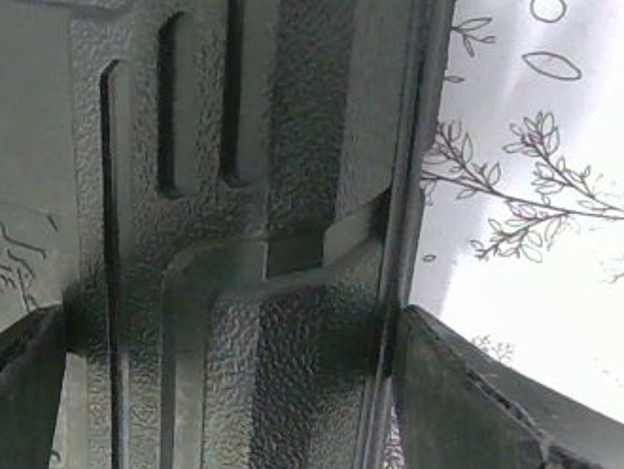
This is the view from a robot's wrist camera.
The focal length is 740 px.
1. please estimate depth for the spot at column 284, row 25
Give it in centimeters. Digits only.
10
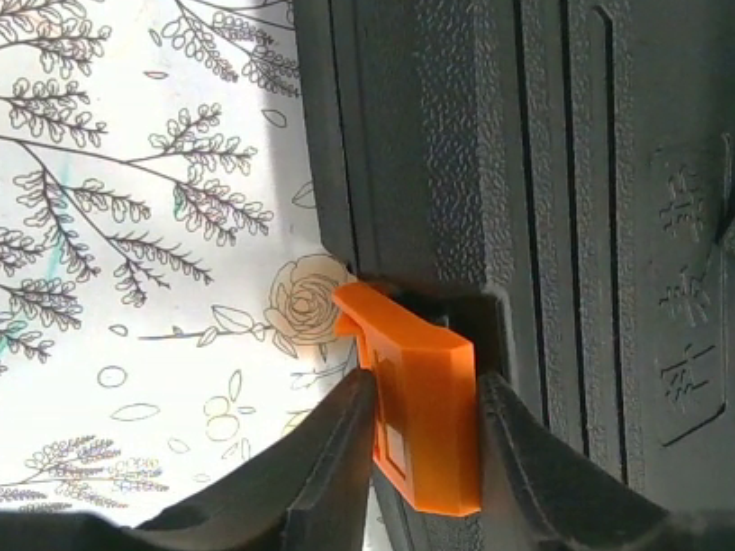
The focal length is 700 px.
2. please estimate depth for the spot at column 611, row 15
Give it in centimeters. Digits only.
14
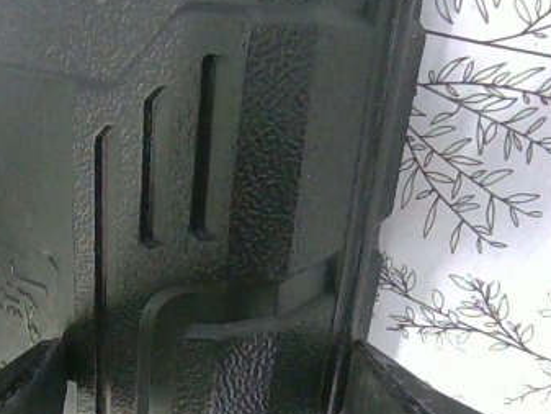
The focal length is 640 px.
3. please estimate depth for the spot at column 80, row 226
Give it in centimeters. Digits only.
13
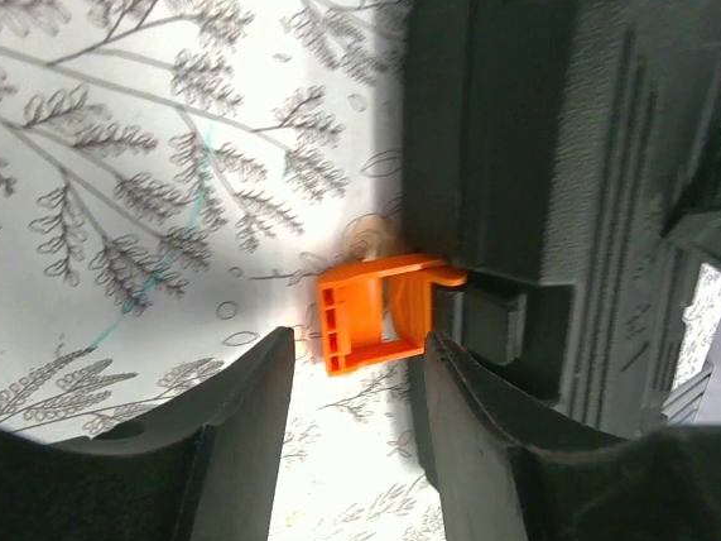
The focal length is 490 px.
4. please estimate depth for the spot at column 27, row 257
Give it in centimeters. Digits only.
11
